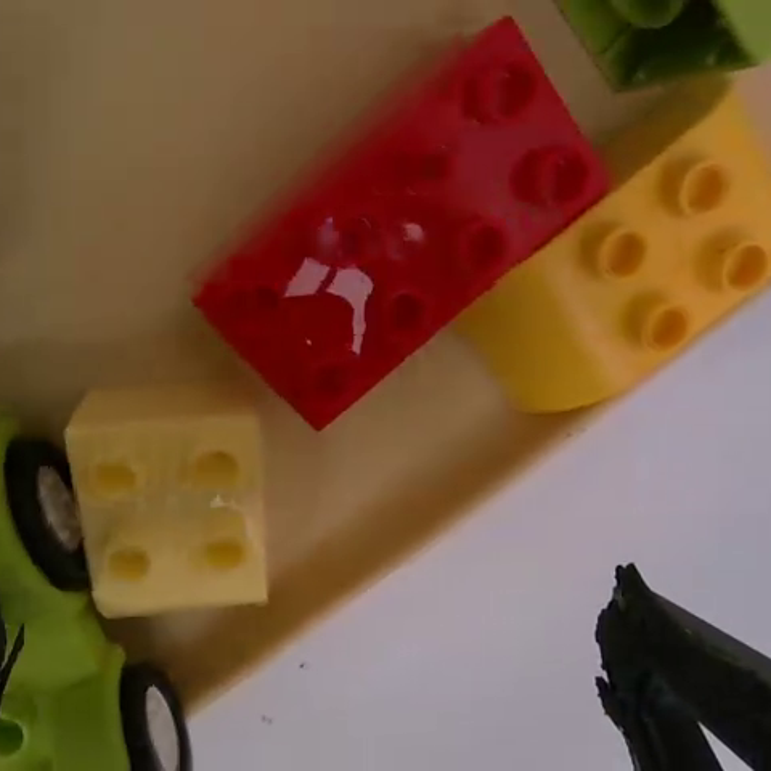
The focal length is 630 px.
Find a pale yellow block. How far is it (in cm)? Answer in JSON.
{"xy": [169, 501], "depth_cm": 11.0}
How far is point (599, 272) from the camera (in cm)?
10.3
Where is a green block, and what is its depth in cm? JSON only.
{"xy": [665, 34], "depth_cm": 10.3}
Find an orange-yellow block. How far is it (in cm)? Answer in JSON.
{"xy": [643, 259], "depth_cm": 10.3}
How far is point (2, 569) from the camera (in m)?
0.10
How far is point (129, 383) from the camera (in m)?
0.12
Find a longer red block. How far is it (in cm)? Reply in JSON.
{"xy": [402, 225], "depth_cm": 9.9}
